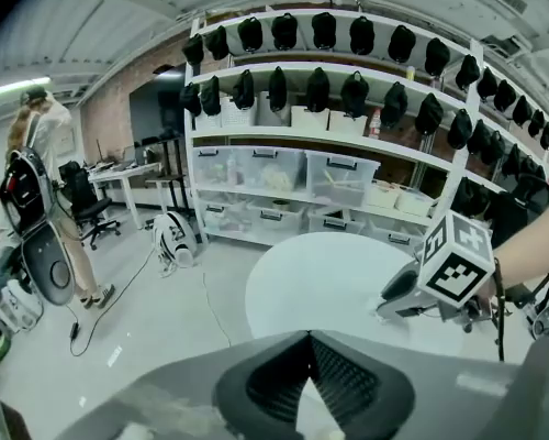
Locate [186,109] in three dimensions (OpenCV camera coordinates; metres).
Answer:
(-0.663, -0.821, 1.096)

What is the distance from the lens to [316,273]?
0.392 meters

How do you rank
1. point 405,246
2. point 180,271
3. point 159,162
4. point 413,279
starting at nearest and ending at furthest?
point 413,279 < point 405,246 < point 180,271 < point 159,162

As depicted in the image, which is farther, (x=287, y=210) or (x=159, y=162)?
(x=159, y=162)

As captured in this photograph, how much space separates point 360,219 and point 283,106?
934mm

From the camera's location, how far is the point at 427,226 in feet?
2.912

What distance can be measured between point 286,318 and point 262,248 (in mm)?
1311

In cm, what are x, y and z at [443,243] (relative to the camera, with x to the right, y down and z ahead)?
(16.4, 1.7, 11.2)

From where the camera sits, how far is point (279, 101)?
921 millimetres

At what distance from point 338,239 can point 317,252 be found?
103 millimetres

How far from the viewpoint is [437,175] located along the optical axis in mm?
1084

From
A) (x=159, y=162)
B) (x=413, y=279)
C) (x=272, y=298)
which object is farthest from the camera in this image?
(x=159, y=162)

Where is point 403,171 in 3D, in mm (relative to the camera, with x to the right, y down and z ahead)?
(1210, -521, 1300)

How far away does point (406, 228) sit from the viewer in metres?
1.040

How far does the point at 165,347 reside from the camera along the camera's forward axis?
699mm

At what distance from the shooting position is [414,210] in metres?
0.890

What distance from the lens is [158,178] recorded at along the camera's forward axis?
1.675 metres

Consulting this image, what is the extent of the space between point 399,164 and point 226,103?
1.534m

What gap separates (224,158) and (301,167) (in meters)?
0.557

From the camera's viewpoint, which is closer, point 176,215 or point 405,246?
point 405,246

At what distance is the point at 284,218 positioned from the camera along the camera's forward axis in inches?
47.09

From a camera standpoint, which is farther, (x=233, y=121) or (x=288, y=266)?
(x=233, y=121)

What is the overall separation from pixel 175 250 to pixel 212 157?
0.778 metres
